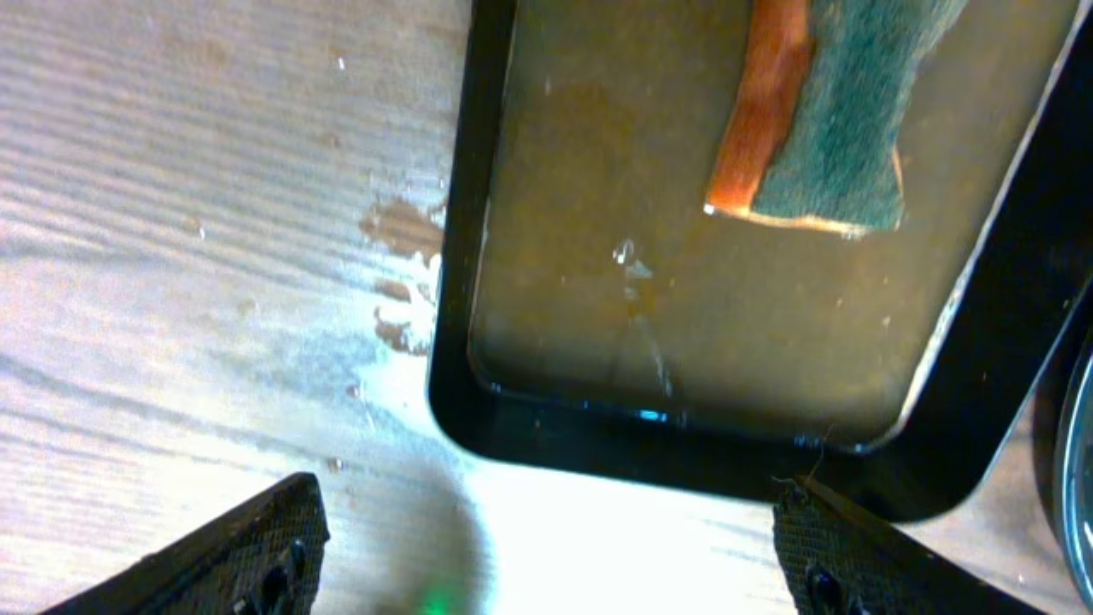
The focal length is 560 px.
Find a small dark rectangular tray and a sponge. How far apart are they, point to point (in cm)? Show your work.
Small dark rectangular tray: pixel (909, 477), depth ≈ 20.1 cm
Sponge: pixel (825, 185), depth ≈ 15.9 cm
Difference in the image plane ≈ 11.0 cm
Depth difference = 20.1 − 15.9 = 4.2 cm
Total distance = √(difference in the image plane² + depth difference²) = √(11.0² + 4.2²) = 11.8 cm
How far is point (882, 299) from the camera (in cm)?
20.1
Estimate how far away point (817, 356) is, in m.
0.208
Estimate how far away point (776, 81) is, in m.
0.159
